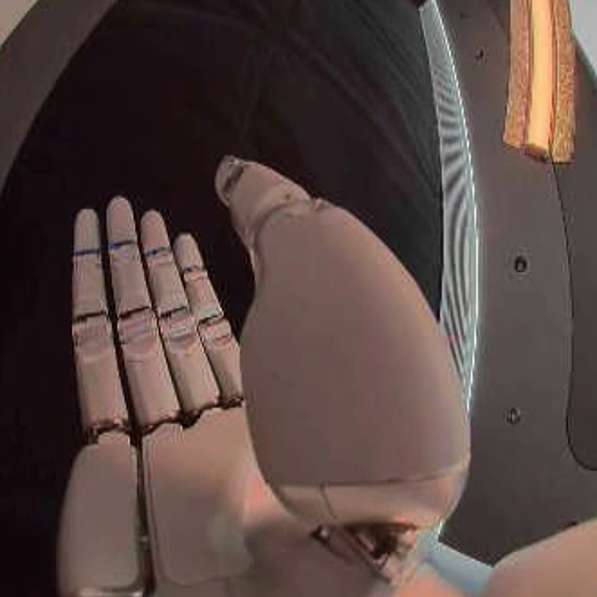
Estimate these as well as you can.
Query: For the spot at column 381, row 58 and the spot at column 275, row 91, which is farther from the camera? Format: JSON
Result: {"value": "spot at column 381, row 58"}
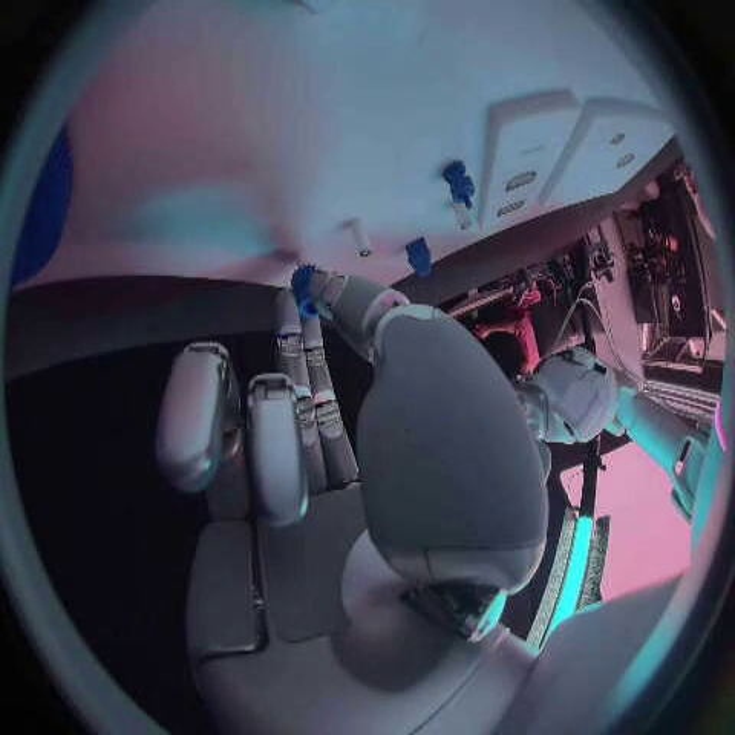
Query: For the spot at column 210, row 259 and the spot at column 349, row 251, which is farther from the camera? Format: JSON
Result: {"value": "spot at column 349, row 251"}
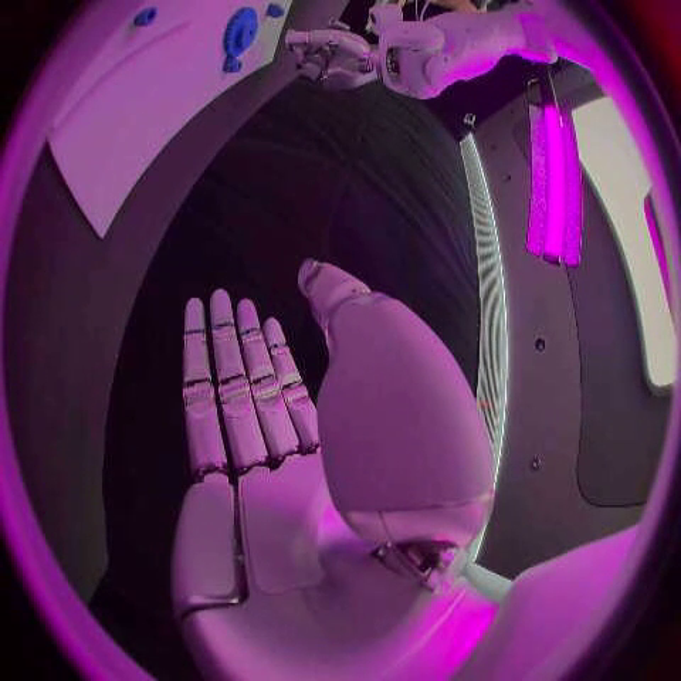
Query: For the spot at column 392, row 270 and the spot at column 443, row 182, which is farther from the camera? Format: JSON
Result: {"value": "spot at column 443, row 182"}
